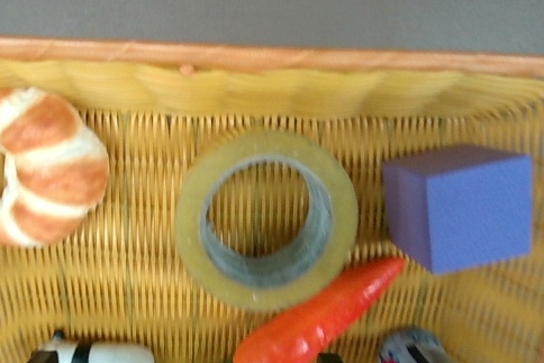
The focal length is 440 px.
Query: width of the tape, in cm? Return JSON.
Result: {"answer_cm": 10.9}
